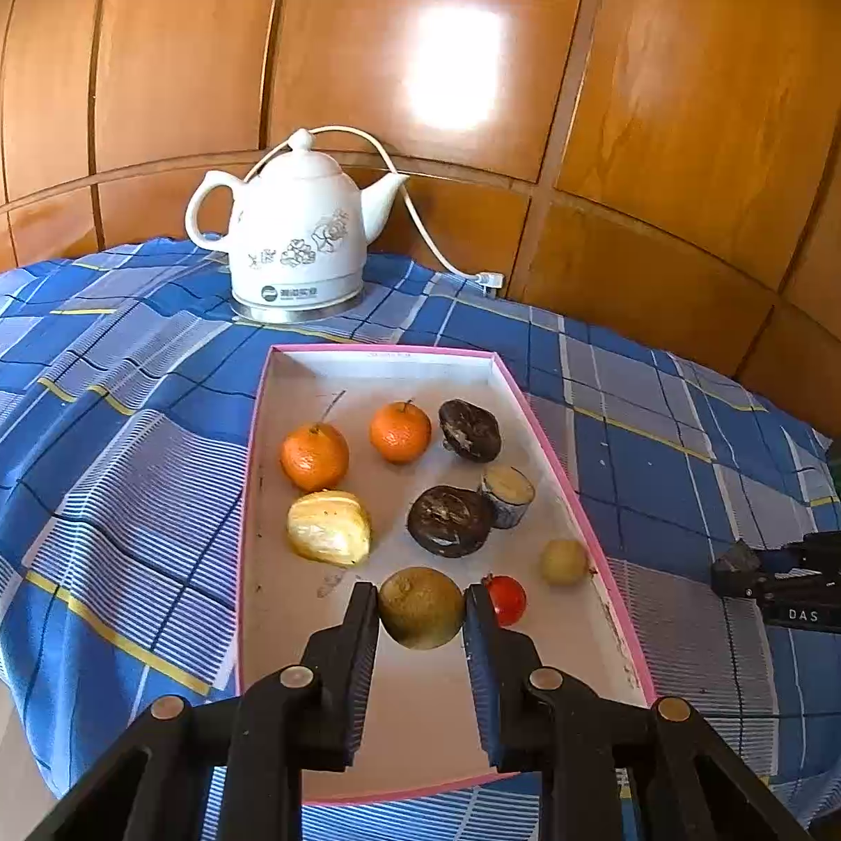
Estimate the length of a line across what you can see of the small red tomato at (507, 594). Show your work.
Physical span ≈ 2.5 cm
Edge pixels: (500, 575), (517, 622)
Apparent span = √((517 - 500)² + (622 - 575)²) = 50 px
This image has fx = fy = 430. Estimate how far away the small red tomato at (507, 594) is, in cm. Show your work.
Depth = focal length × physical span / apparent span = 430 × 2.5 / 50 = 21.5 cm
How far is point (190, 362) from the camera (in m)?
0.330
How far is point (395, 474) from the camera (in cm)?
27.8
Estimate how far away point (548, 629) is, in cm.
21.8
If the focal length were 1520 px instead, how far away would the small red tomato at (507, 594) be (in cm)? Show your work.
Depth = focal length × physical span / apparent span = 1520 × 2.5 / 50 = 76.0 cm
